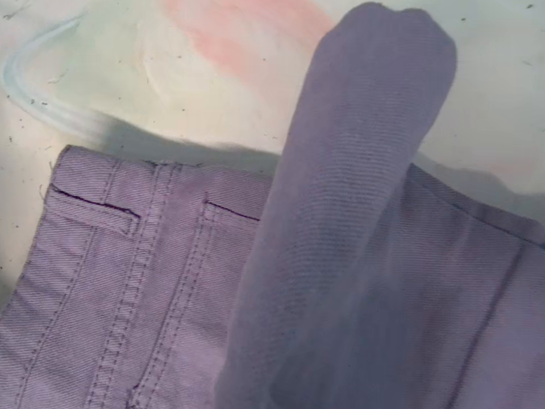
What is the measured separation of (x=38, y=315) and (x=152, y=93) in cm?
15.3

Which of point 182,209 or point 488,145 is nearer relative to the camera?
point 182,209

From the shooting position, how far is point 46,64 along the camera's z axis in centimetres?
26.1

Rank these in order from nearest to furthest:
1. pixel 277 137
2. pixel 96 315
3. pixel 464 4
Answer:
pixel 96 315, pixel 277 137, pixel 464 4

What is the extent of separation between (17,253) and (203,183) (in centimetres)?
13.8

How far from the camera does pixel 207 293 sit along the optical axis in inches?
8.80

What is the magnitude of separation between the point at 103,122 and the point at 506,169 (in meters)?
0.274

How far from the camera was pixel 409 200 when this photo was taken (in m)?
0.231

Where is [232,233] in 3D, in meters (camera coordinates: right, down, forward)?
(-0.025, 0.017, 0.228)

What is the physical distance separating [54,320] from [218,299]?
0.095m

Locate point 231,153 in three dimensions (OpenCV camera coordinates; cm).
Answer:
(-2.9, -3.2, 26.1)

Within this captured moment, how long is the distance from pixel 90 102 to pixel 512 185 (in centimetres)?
29.1

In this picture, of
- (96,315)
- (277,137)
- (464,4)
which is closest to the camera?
(96,315)

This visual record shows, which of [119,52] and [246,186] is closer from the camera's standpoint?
[246,186]

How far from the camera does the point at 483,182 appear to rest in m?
0.271

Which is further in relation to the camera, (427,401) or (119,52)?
(119,52)

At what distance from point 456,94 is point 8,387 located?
327 mm

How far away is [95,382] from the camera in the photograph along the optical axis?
0.672 ft

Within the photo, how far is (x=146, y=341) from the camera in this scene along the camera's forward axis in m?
0.217

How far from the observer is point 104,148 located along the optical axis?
0.255 m

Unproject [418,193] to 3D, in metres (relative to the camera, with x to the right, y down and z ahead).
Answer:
(0.082, -0.006, 0.232)

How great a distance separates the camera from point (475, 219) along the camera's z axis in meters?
0.233

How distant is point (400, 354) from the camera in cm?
21.9
